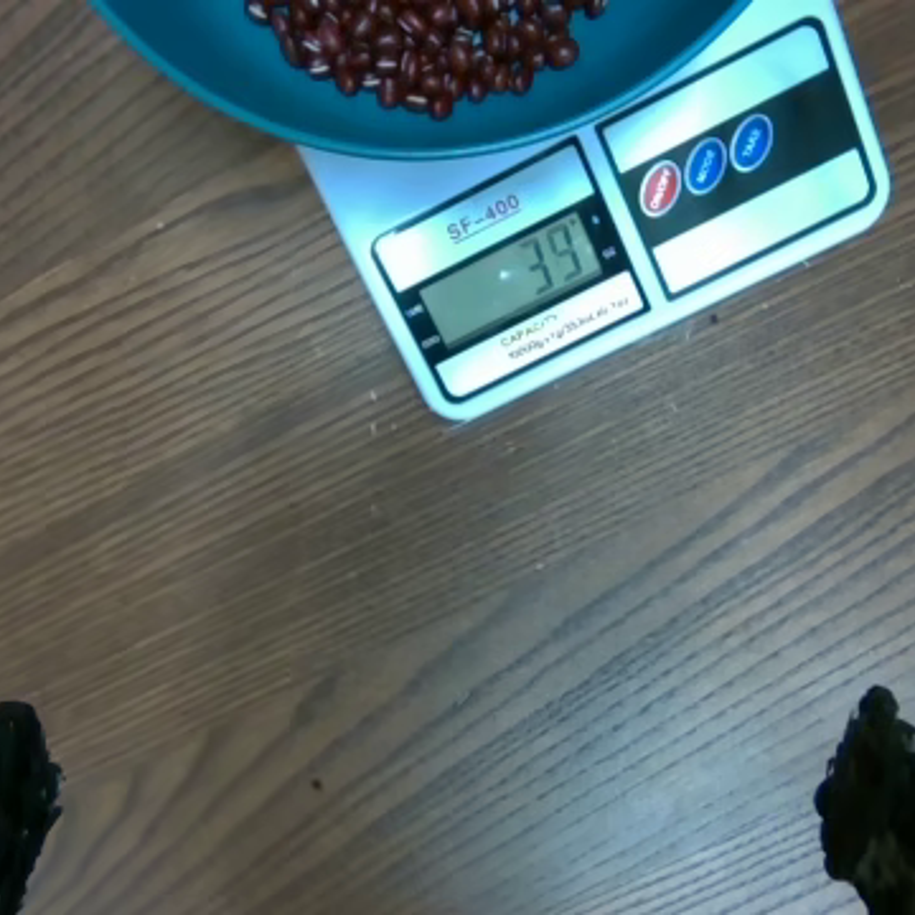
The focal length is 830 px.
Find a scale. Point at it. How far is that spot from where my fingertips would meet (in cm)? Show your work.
Where the fingertips would meet: at (447, 751), depth ≈ 9.5 cm
Scale: at (540, 250), depth ≈ 24.7 cm
Forward = object depth - fingertip depth = 24.7 - 9.5 = 15.2 cm
Right of the fingertips ≈ 2.6 cm
Down from the fingertips ≈ -9.6 cm
Distance = √(forward² + right² + down²) = √(15.2² + 2.6² + (-9.6)²) = 18.2 cm
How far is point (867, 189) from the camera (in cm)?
24.3
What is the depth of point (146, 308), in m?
0.273
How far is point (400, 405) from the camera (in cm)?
27.5
